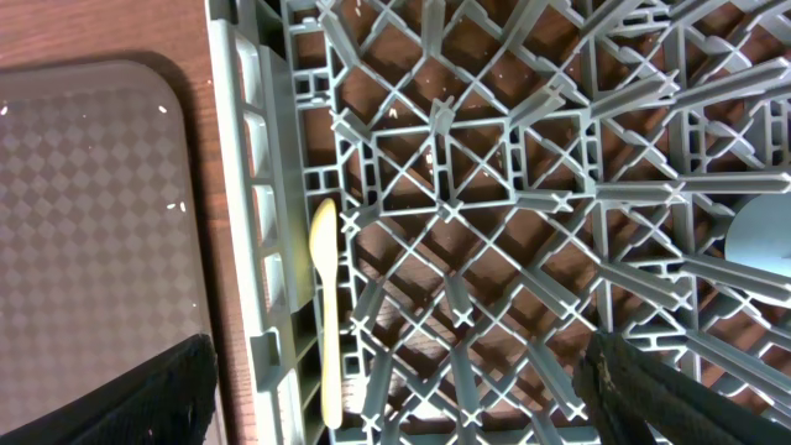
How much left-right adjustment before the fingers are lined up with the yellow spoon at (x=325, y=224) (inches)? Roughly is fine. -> Looks like 2 inches to the left.
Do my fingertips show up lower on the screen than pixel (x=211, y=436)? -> Nope.
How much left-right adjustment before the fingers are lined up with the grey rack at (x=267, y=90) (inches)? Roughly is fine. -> Looks like 3 inches to the left.
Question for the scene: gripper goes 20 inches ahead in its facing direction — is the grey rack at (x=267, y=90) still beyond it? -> nope
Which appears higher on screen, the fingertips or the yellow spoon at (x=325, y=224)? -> In the photo, the yellow spoon at (x=325, y=224) appears higher than the fingertips.
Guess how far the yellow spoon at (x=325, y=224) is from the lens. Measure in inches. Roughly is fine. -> About 10 inches.
